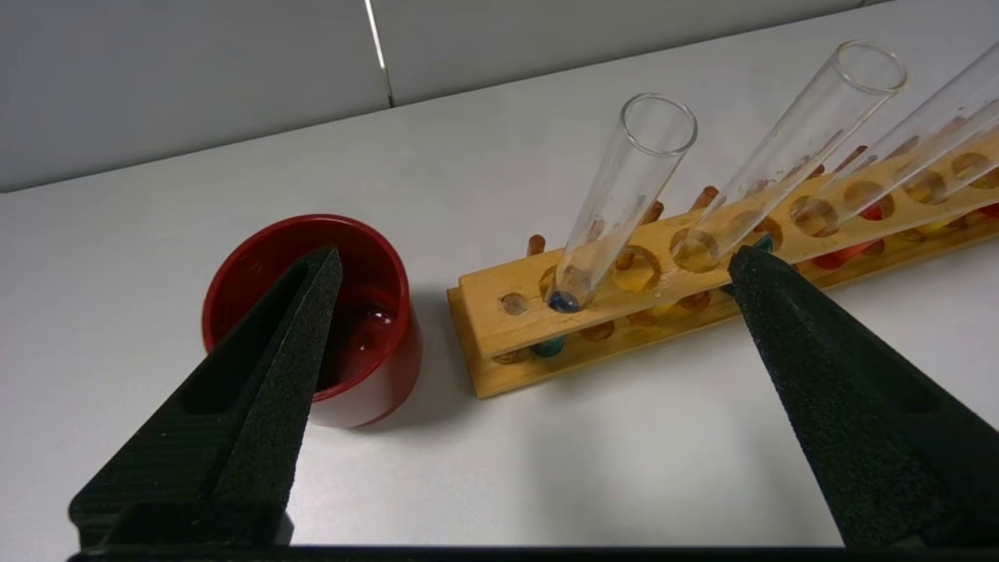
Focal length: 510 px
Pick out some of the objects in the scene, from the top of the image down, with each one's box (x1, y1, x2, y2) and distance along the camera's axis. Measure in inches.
1. glass test tube: [672, 41, 908, 272]; 5.2 in
2. glass test tube: [792, 43, 999, 236]; 6.4 in
3. wooden test tube rack: [447, 133, 999, 398]; 8.0 in
4. red plastic cup: [202, 215, 422, 428]; 8.3 in

